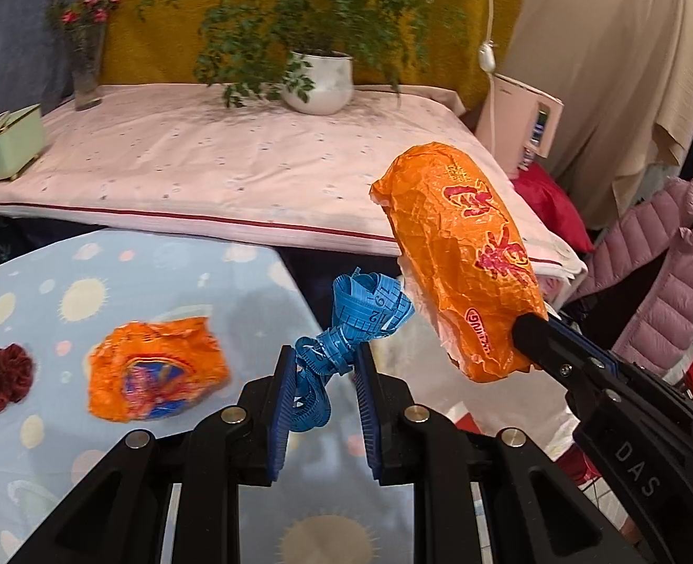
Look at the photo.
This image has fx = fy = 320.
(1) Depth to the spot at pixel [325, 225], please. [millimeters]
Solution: 358mm
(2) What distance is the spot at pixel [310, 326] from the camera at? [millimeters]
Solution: 300mm
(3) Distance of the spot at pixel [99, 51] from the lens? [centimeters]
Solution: 59.2cm
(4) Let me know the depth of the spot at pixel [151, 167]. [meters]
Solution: 0.396m
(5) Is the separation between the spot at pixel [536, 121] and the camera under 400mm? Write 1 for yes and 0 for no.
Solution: 0
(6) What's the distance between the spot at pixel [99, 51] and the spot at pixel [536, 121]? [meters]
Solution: 1.285m
